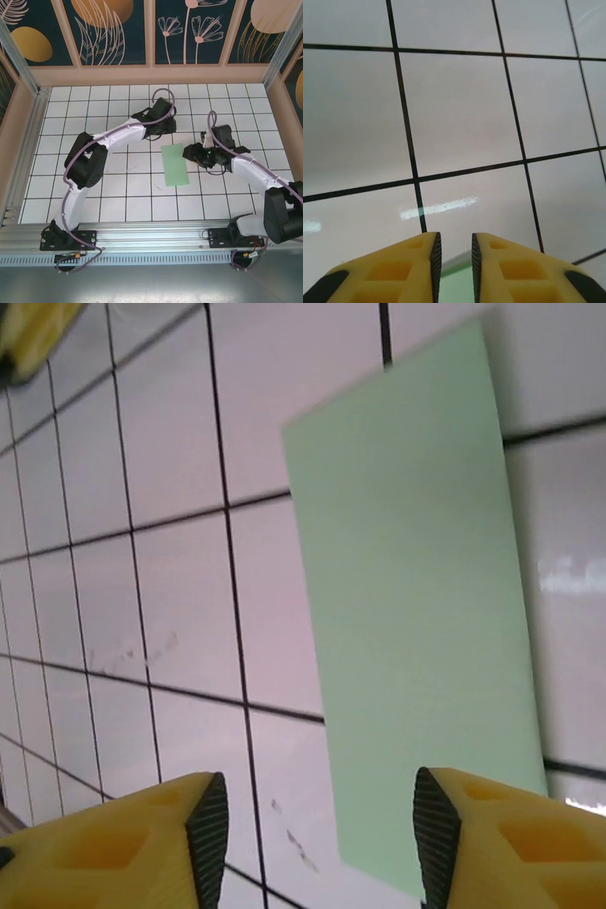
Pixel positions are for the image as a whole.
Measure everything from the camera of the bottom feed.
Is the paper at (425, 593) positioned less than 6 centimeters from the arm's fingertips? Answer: No
